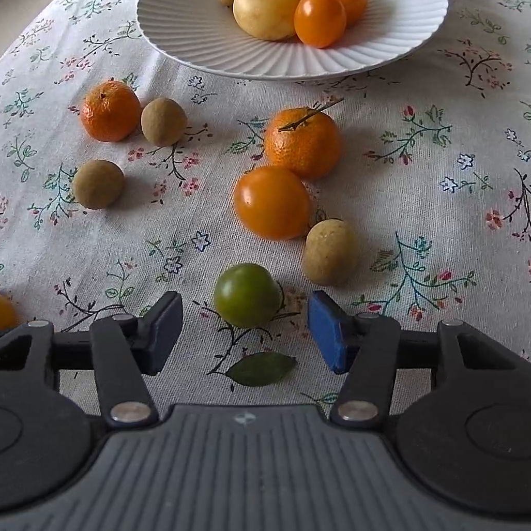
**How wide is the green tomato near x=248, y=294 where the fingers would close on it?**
~1.1 in

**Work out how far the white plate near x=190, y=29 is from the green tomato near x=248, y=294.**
~6.7 in

